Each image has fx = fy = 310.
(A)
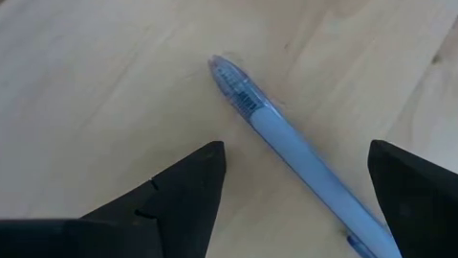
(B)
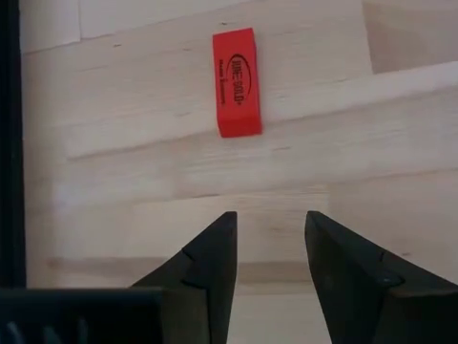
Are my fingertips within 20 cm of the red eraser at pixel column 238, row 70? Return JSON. {"estimate": true}
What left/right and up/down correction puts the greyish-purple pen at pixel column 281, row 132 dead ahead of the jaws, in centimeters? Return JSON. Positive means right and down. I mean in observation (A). {"right_cm": -0.4, "down_cm": -1.0}
